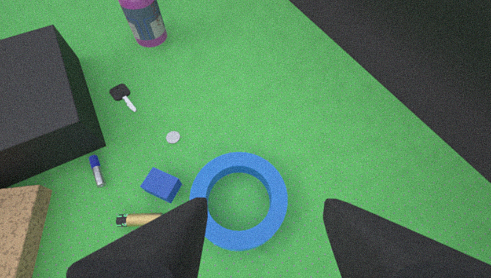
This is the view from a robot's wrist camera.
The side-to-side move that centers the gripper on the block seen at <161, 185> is 0.109m to the left.
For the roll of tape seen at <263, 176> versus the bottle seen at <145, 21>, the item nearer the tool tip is the roll of tape.
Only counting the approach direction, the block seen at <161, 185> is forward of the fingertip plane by 0.160m.
